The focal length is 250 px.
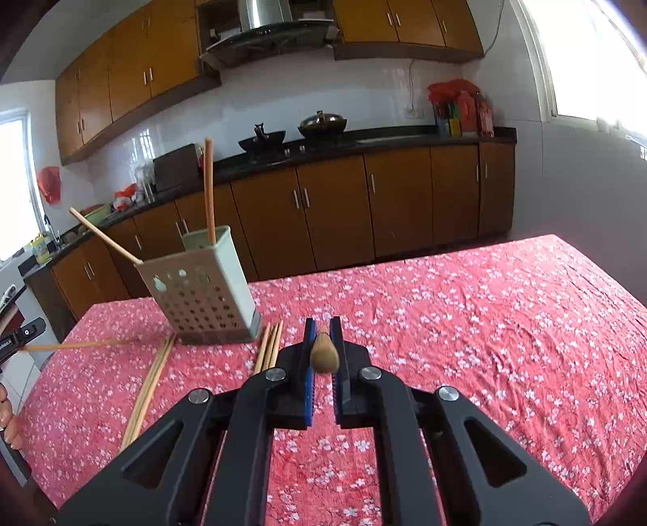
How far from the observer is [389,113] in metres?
1.642

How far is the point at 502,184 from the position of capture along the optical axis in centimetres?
136.4

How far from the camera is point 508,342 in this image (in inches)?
8.80

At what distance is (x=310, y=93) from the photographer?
1549 mm

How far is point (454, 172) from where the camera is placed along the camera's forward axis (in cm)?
133.0

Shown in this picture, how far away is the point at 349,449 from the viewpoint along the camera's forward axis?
17.0 centimetres

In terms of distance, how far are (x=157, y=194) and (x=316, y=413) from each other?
1.968 metres

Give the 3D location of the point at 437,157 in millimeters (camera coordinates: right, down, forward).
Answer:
(683, -632, 1285)

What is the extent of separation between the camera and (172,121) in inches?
59.82

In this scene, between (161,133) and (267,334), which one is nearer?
(267,334)

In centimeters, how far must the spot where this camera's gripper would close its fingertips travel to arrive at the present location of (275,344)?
18.9

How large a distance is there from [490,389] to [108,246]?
215.5 cm

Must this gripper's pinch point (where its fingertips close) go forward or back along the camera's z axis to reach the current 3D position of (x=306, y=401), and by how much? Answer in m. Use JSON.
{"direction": "back", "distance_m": 0.059}

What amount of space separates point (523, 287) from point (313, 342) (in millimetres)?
374

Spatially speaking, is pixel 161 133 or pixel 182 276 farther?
pixel 161 133

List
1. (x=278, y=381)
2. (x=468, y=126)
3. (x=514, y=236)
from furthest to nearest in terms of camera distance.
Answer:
(x=514, y=236) > (x=468, y=126) > (x=278, y=381)

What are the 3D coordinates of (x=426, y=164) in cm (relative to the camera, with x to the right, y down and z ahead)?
(61.4, -58.0, 130.7)

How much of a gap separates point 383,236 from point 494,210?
0.880m

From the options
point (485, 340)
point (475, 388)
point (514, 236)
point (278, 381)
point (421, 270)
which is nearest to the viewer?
point (278, 381)

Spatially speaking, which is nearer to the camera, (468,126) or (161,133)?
(468,126)

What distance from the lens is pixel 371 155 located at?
1275mm

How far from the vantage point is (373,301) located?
34.9 cm

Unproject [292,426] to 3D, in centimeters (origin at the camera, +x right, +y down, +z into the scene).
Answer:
(-0.9, 5.1, 6.5)

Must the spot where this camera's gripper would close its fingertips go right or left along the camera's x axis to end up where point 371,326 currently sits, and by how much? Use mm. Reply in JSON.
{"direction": "right", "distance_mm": 60}

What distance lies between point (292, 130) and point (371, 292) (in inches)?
66.48

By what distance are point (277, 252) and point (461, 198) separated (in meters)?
1.239

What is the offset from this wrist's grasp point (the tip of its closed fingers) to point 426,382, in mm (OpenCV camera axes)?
(103, 84, 85)
